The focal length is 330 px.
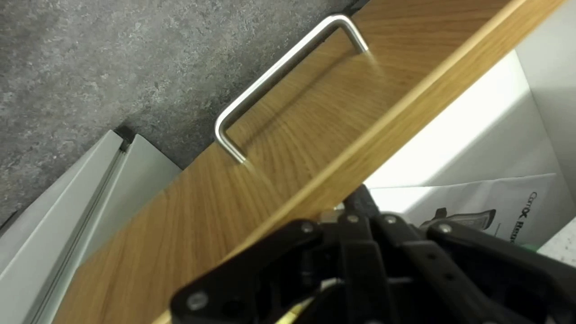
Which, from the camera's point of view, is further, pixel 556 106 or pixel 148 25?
pixel 148 25

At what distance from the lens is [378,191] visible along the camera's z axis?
12.30 inches

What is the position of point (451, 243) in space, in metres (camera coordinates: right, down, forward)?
(0.056, 0.028, 0.113)

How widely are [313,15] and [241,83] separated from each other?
280 millimetres

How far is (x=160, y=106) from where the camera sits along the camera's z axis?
92.6 centimetres

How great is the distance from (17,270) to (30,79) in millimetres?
698

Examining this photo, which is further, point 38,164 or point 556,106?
point 38,164

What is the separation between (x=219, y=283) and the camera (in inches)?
3.63

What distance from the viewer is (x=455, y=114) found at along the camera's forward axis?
1.025 ft

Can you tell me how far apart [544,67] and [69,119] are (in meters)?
1.008

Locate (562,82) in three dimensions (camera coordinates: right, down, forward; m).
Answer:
(0.244, -0.072, 0.294)

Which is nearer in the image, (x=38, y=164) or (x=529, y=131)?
(x=529, y=131)

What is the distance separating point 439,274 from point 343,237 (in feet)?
0.107

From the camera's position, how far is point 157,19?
0.853m

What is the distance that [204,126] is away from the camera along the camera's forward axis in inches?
38.27

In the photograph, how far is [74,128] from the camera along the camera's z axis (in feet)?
2.938

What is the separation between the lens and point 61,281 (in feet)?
1.218
